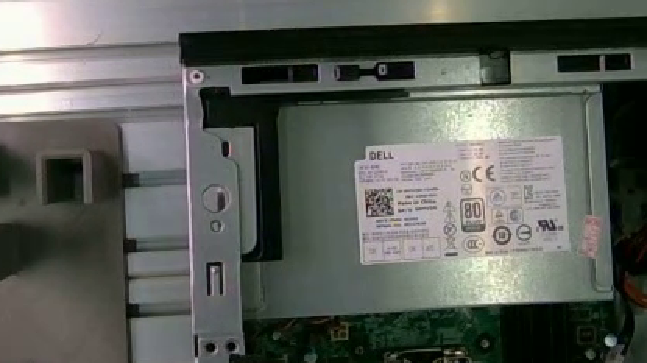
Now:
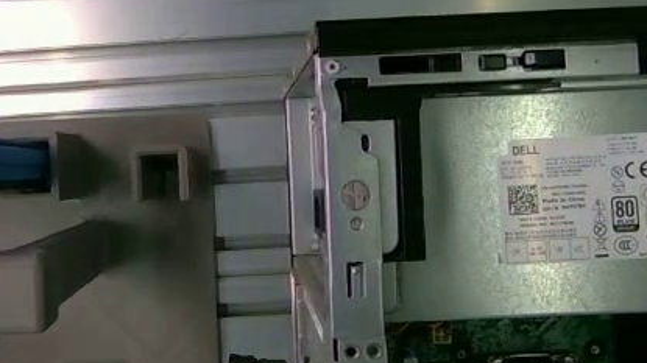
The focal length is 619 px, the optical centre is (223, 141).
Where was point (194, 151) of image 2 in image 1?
[101, 155]
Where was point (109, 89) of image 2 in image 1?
[26, 94]
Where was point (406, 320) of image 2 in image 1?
[271, 317]
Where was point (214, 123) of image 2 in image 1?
[124, 128]
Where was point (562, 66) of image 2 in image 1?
[411, 76]
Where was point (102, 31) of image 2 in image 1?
[18, 36]
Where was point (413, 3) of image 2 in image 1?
[319, 13]
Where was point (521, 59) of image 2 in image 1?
[374, 70]
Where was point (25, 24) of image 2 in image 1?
out of view
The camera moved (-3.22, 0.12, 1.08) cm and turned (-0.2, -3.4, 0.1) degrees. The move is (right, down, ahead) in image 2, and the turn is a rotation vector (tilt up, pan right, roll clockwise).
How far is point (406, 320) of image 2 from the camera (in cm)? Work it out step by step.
In image 1: (271, 317)
Lens distortion: small
Without the rotation = (271, 317) rotated by (0.2, 3.4, -0.1) degrees = (308, 316)
Disparity in x = 308 - 406 = -98 px
Pixels from centre = 308 - 223 = 85 px
Depth = (focal length * move right - pixels from centre * move ahead) / disparity = (619 * (-3.22) - 85 * 1.08) / (-98) = (-1993.18 - 91.8) / (-98) = -2084.98 / (-98) = 21.3 cm
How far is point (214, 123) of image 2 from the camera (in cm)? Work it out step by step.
In image 1: (124, 128)
Lens distortion: small
Without the rotation = (124, 128) rotated by (0.2, 3.4, -0.1) degrees = (161, 126)
Disparity in x = 161 - 214 = -53 px
Pixels from centre = 161 - 223 = -62 px
Depth = (focal length * move right - pixels from centre * move ahead) / disparity = (619 * (-3.22) - (-62) * 1.08) / (-53) = (-1993.18 - (-66.96)) / (-53) = -1926.22 / (-53) = 36.3 cm
